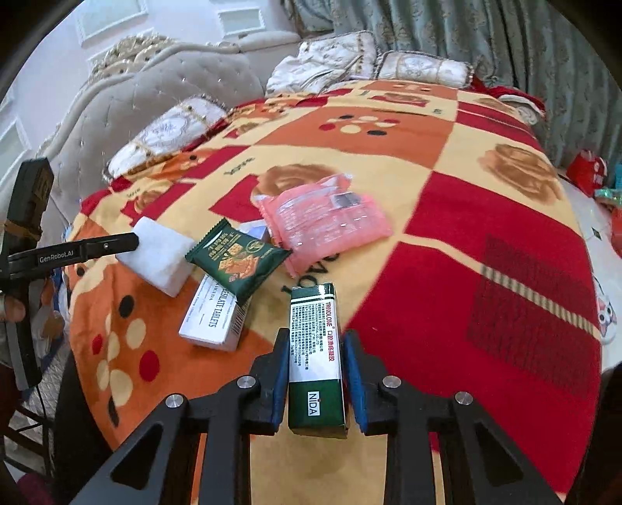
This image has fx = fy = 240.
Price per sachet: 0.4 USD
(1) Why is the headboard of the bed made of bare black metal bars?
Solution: It isn't; the headboard is light-coloured, padded and tufted.
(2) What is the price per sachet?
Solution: The price per sachet is 0.4 USD.
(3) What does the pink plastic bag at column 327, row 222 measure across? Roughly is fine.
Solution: 6 centimetres.
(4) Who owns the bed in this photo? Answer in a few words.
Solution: Can't tell from the photo.
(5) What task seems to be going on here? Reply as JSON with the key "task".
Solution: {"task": "using a gripper to pick up or sort small items on a bed"}
